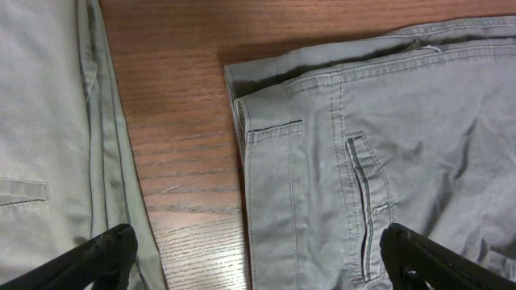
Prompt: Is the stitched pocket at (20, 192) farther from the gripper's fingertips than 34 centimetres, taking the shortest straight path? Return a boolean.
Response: False

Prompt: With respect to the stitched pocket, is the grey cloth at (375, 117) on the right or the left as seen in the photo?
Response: Right.

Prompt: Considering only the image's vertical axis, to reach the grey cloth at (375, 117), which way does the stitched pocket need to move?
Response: Up.

